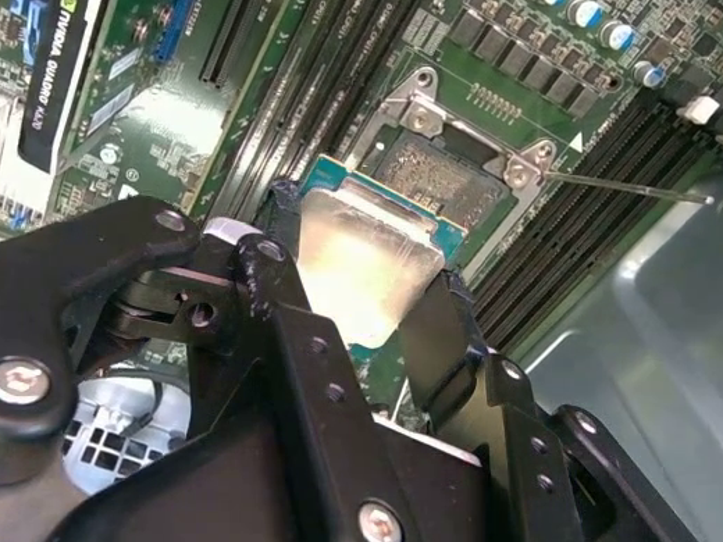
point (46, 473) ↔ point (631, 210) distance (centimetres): 23.2
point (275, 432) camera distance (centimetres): 7.4
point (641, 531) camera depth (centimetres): 9.4
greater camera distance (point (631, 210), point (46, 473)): point (631, 210)
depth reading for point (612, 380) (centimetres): 22.9
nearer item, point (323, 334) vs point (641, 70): point (323, 334)
